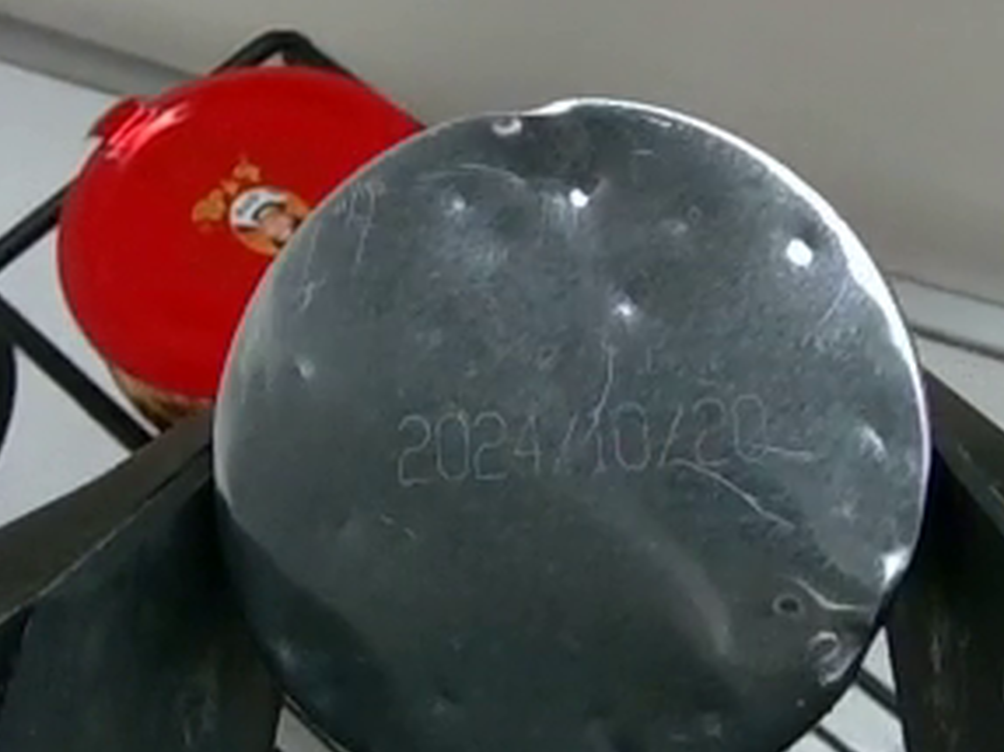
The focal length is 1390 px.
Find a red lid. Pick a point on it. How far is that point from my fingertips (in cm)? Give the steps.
Where the fingertips would meet: at (595, 395), depth ≈ 14.9 cm
Red lid: at (204, 173), depth ≈ 23.0 cm
Ahead = object depth - fingertip depth = 23.0 - 14.9 = 8.1 cm
Right of the fingertips ≈ -6.8 cm
Down from the fingertips ≈ -2.6 cm
Total distance = √(ahead² + right² + down²) = √(8.1² + (-6.8)² + (-2.6)²) = 10.9 cm
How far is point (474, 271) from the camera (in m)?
0.107
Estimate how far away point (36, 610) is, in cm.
8.3
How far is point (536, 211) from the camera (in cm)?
10.9
